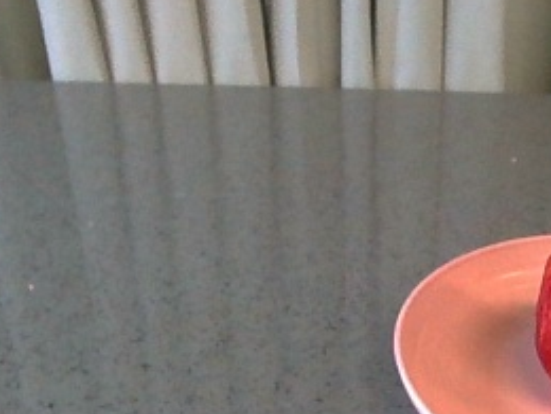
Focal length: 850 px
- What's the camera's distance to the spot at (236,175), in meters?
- 0.582 meters
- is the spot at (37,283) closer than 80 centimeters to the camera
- yes
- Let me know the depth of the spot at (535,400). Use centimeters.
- 33.4 centimeters
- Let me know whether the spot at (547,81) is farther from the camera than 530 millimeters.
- yes
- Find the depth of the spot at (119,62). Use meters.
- 0.773 meters
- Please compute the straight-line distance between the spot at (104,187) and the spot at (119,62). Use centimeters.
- 23.0 centimeters
